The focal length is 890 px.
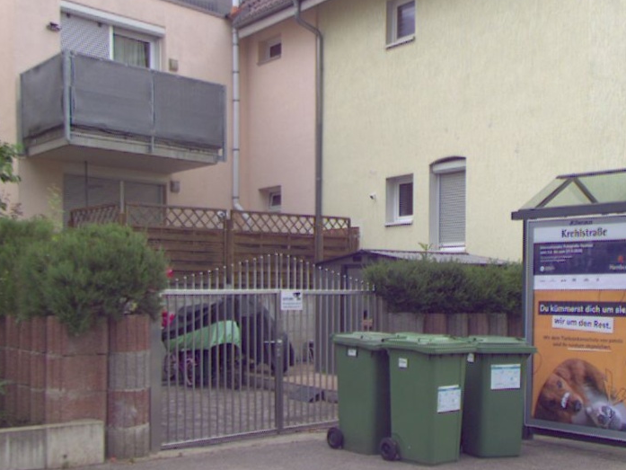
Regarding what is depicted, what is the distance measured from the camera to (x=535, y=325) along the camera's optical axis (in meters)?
8.82

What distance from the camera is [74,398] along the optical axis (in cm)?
731

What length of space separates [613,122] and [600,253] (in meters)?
5.01

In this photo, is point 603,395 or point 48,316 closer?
point 48,316

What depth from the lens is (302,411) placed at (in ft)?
31.3

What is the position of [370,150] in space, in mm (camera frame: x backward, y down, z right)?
(-16453, -1474, 1060)

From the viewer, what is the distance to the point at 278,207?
1873 cm

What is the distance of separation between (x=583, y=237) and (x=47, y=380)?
16.6 feet

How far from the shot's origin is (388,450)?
771 cm

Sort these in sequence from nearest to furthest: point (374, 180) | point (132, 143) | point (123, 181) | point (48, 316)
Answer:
point (48, 316) < point (132, 143) < point (374, 180) < point (123, 181)

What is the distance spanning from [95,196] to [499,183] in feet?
25.2

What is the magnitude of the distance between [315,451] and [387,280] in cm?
268

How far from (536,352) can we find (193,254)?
7.14 m

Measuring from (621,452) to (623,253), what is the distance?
175 centimetres

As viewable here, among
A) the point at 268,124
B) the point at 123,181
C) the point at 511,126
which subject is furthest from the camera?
the point at 268,124

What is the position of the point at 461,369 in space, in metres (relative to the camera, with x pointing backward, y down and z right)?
(-7.60, 1.12, 1.28)

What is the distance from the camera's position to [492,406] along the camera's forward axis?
7.87 m

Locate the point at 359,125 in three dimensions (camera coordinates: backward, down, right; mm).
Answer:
(-16711, -1928, 873)

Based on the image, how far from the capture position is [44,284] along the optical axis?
7452 mm

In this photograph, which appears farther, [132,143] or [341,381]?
[132,143]

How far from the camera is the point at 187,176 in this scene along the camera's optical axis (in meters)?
18.5

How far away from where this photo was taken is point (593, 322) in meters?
8.34

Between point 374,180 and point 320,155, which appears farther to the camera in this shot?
point 320,155
